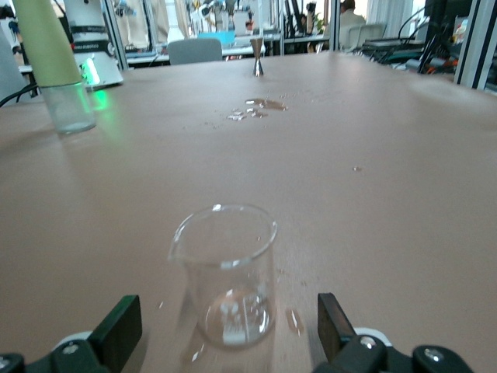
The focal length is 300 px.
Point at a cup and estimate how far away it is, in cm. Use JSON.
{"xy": [223, 242], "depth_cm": 23.4}
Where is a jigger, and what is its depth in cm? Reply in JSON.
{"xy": [256, 42], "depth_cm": 102.1}
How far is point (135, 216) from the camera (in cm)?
27.9
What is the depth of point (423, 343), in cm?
14.9
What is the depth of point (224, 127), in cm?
51.3
